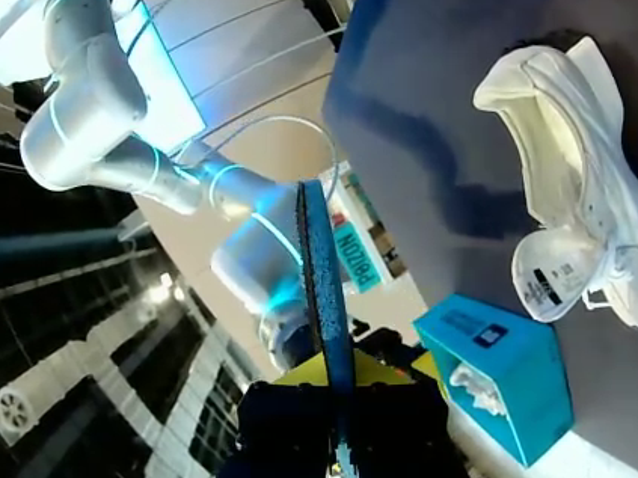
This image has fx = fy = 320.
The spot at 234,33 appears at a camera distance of 1.992 m.
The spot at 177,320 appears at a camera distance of 6.697 m.
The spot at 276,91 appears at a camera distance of 2.055 m.
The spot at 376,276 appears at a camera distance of 1.874 m.
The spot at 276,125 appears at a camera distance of 2.077 m.
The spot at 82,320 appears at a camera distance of 4.051 m.
